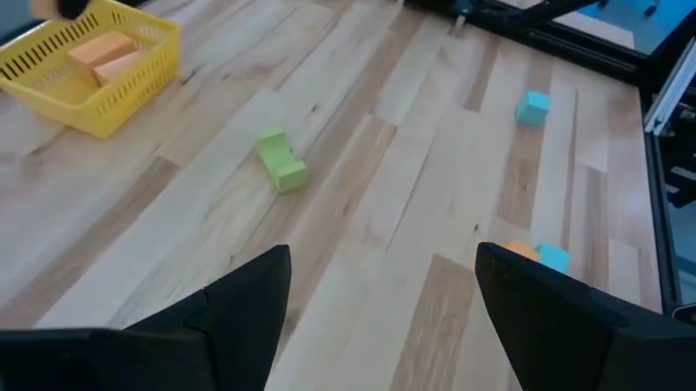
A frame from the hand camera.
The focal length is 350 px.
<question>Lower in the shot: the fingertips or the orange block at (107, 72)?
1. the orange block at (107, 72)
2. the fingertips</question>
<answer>2. the fingertips</answer>
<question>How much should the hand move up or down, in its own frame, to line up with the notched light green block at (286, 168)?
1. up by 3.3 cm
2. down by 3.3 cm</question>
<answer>2. down by 3.3 cm</answer>
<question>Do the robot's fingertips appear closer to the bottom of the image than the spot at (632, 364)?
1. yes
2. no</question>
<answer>2. no</answer>
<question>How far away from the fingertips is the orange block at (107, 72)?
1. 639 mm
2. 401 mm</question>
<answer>2. 401 mm</answer>
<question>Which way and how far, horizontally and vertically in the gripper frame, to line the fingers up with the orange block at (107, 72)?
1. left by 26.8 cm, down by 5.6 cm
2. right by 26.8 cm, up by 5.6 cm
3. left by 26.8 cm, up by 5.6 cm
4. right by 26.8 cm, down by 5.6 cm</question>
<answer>3. left by 26.8 cm, up by 5.6 cm</answer>
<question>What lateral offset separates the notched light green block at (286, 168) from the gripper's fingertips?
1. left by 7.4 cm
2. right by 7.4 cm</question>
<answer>1. left by 7.4 cm</answer>
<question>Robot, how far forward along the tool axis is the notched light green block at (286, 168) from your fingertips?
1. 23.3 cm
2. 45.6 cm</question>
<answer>1. 23.3 cm</answer>
